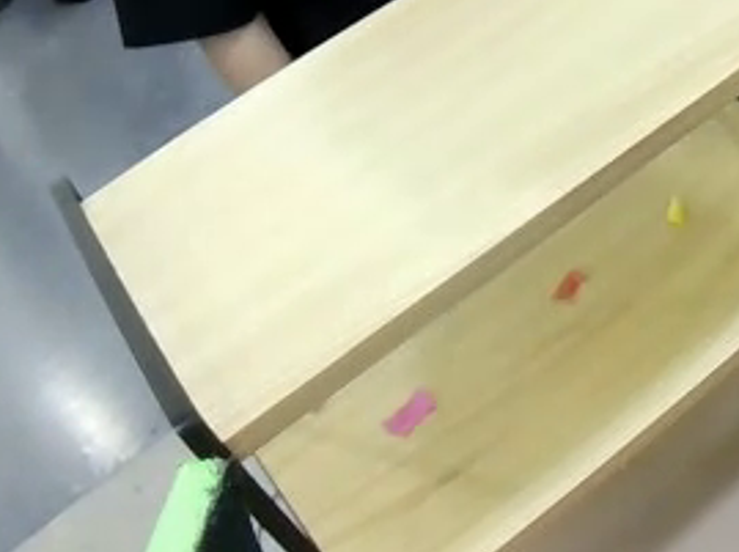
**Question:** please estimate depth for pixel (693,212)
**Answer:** 59 cm

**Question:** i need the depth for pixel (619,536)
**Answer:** 64 cm

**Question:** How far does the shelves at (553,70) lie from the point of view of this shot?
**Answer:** 43 cm

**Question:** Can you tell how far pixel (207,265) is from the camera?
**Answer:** 43 cm

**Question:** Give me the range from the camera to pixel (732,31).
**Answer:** 41 cm

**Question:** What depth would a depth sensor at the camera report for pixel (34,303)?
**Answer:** 248 cm

